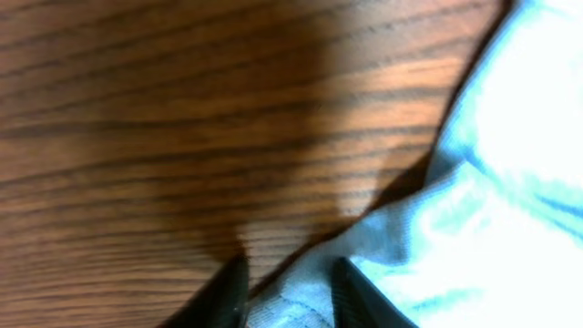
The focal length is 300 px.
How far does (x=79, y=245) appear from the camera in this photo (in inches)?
3.48

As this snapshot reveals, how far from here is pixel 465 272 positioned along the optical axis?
0.304ft

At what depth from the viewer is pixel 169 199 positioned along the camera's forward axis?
0.270ft

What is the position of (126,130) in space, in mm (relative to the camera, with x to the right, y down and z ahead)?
(-42, -8, 74)

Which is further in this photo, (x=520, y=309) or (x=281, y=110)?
(x=520, y=309)

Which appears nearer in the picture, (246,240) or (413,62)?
(413,62)

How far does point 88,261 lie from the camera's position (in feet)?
0.299

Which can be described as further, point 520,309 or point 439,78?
point 520,309

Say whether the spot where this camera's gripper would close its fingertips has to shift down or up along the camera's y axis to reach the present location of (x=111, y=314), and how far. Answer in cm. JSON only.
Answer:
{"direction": "down", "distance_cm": 1.8}

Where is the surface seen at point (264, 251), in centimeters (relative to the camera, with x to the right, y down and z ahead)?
(-0.8, 2.6, 9.1)

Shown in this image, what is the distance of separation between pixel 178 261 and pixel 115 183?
3.0cm

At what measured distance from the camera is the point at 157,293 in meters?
0.098

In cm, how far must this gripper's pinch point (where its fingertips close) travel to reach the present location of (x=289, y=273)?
0.3

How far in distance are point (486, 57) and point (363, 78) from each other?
0.090 ft

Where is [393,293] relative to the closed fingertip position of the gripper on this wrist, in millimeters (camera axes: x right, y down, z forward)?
(34, 8, 1)

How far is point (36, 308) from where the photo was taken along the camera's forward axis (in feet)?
0.325

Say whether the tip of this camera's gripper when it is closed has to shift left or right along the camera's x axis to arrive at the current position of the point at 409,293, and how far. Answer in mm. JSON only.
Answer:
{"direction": "right", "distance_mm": 39}

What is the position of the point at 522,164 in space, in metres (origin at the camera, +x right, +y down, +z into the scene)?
(0.061, 0.000, 0.078)

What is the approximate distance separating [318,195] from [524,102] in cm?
5.6

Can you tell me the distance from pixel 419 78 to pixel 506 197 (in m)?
0.043

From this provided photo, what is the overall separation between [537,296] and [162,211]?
0.410 feet

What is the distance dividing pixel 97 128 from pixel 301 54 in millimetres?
53

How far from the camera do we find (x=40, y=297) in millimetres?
97

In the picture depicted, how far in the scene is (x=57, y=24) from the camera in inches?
2.48

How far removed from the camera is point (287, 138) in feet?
0.248
